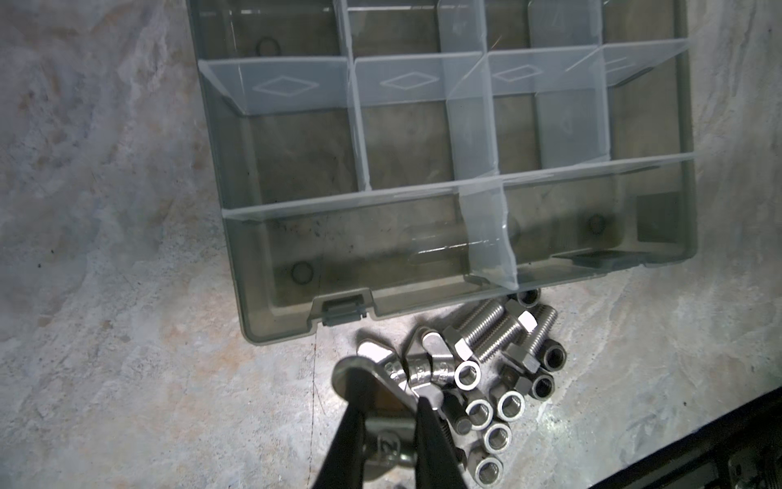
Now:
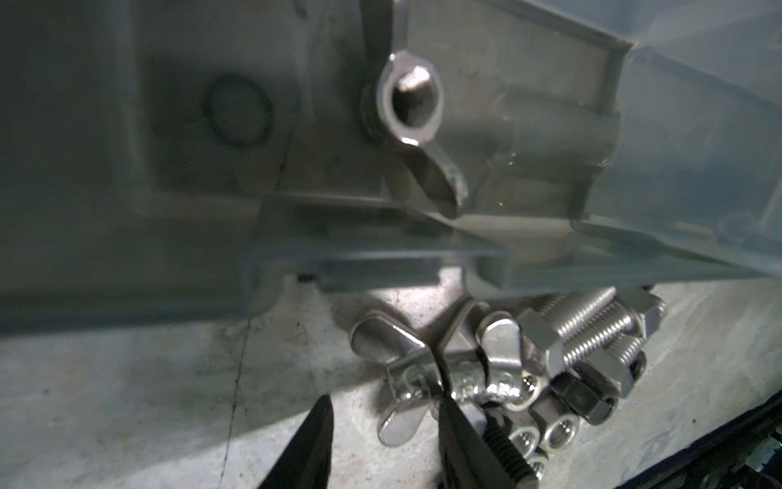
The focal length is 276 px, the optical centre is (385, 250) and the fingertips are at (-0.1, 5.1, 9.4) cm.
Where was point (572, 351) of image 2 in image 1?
[488, 347]
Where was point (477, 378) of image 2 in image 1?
[426, 367]
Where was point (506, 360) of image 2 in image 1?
[442, 355]
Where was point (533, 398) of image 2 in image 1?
[479, 382]
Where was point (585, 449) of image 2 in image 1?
[561, 429]
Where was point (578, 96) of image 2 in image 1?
[443, 220]
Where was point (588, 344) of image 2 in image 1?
[497, 342]
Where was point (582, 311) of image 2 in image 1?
[483, 323]
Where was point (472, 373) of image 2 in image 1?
[422, 364]
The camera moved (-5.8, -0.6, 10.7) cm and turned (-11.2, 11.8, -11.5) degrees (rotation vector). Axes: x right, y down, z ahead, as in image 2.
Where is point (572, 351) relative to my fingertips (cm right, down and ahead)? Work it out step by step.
Same point in image 1: (488, 347)
Lens distortion: small
Corrected for the turn = (488, 347) rotated by (11.2, -11.8, 11.5) degrees = (410, 298)
Disparity in x = 410 - 572 = -162 px
Pixels from centre = 410 - 385 = 25 px
Depth = (focal length * move right - pixels from centre * move ahead) / disparity = (276 * (-5.8) - 25 * 10.7) / (-162) = (-1600.8 - 267.5) / (-162) = -1868.3 / (-162) = 11.5 cm
Right of the camera ~ 7.8 cm
Down from the camera ~ 4.0 cm
From the fingertips = (right, down, depth) - fingertips = (7.8, 4.0, 11.5) - (-0.1, 5.1, 9.4) = (7.9, -1.1, 2.1) cm
If I closed now, would that point be between the fingertips? no
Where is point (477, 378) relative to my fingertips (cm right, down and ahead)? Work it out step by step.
Same point in image 1: (426, 367)
Lens distortion: small
Corrected for the turn = (426, 367) rotated by (11.2, -11.8, 11.5) degrees = (351, 307)
Disparity in x = 351 - 477 = -126 px
Pixels from centre = 351 - 385 = -34 px
Depth = (focal length * move right - pixels from centre * move ahead) / disparity = (276 * (-5.8) - (-34) * 10.7) / (-126) = (-1600.8 - (-363.8)) / (-126) = -1237 / (-126) = 9.8 cm
Right of the camera ~ 3.3 cm
Down from the camera ~ 4.3 cm
From the fingertips = (right, down, depth) - fingertips = (3.3, 4.3, 9.8) - (-0.1, 5.1, 9.4) = (3.4, -0.8, 0.4) cm
If I closed now, would that point be between the fingertips? maybe
